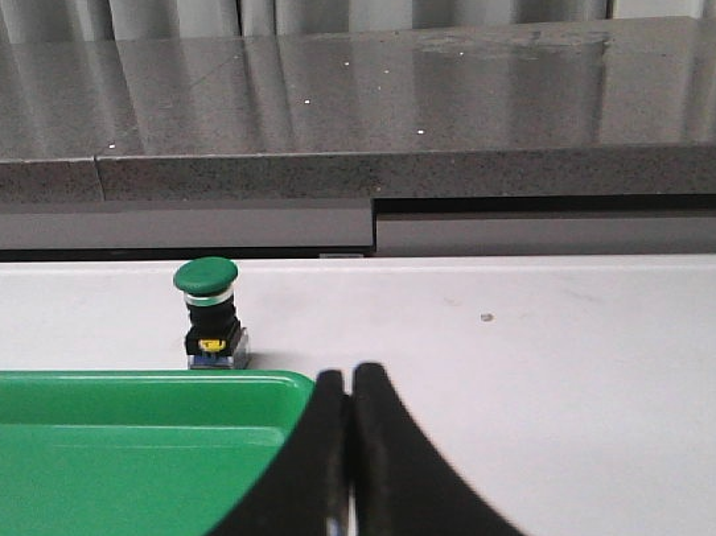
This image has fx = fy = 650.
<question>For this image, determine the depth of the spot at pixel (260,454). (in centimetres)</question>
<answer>about 36.3 cm</answer>
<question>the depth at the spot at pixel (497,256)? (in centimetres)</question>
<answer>about 55.0 cm</answer>
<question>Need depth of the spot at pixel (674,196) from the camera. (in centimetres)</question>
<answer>about 52.9 cm</answer>
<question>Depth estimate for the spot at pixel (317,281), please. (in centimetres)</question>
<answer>about 52.7 cm</answer>
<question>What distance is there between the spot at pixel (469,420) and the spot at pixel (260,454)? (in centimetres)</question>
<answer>about 12.0 cm</answer>
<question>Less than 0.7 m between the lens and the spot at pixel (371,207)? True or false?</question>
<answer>true</answer>
